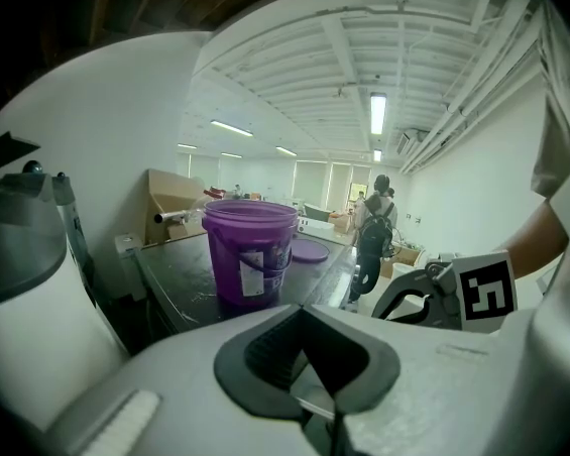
Which lies at a shorter distance from the camera: the bucket near (248,252) or the surface at (334,198)? The bucket near (248,252)
what depth is the surface at (305,219) at
Report lengths in meters. Around 3.43 metres
Find the distance between the surface at (316,261) and the camera. Report lengths in meters. Around 0.44 metres
